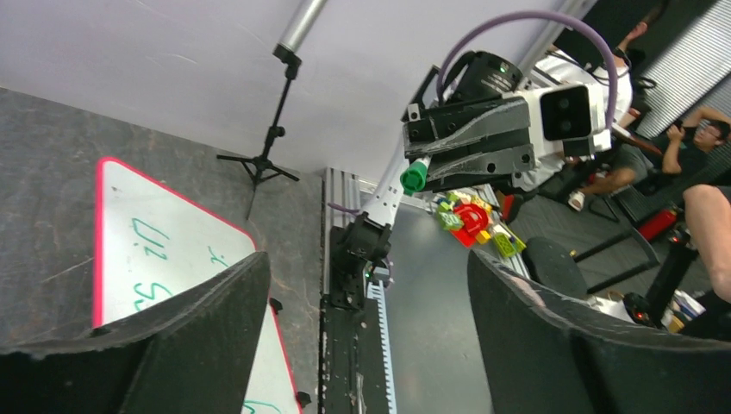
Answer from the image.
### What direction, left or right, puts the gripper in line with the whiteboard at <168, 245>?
Left.

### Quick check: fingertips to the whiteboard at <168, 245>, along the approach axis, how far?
18.1 cm.

